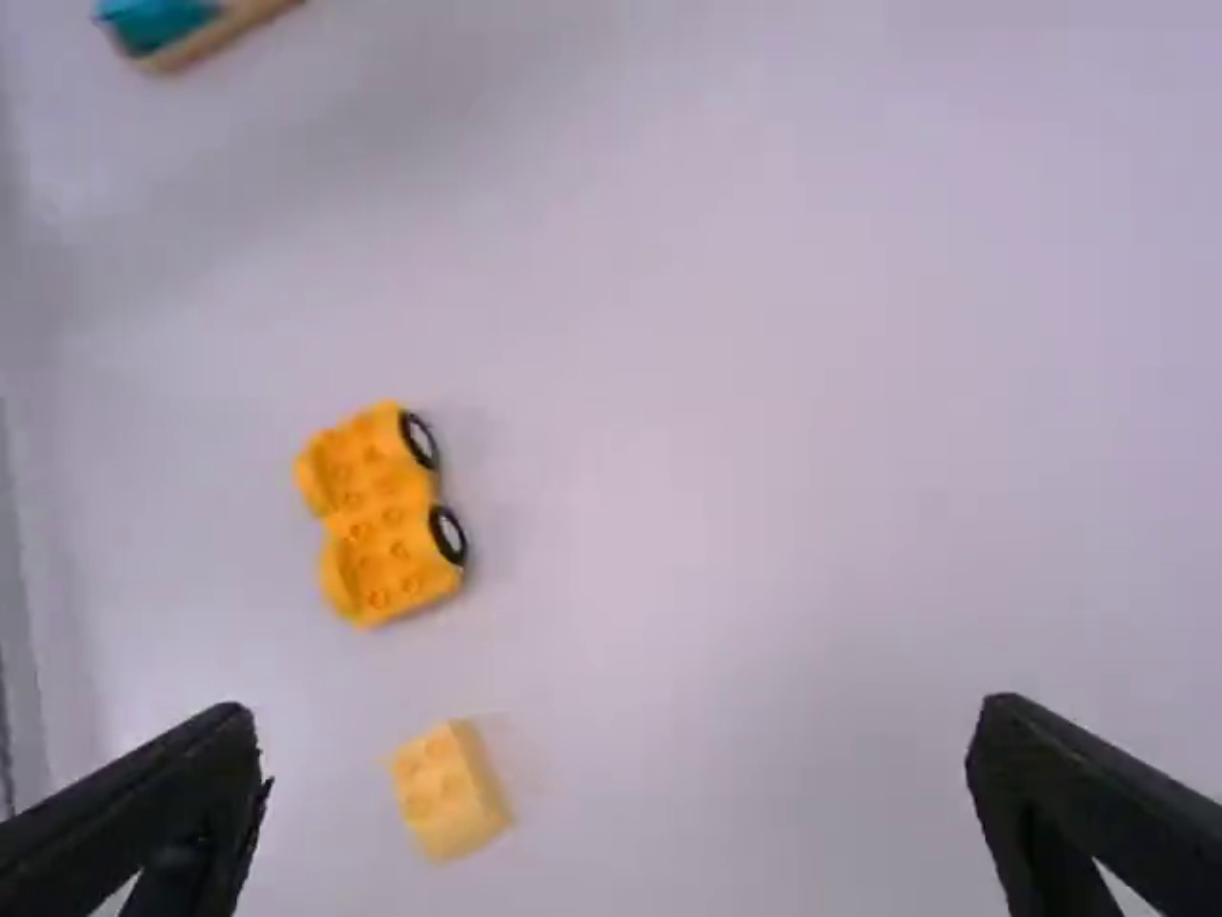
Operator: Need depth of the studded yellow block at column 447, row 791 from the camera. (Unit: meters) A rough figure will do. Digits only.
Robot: 0.29
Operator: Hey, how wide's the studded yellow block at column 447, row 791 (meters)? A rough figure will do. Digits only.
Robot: 0.04
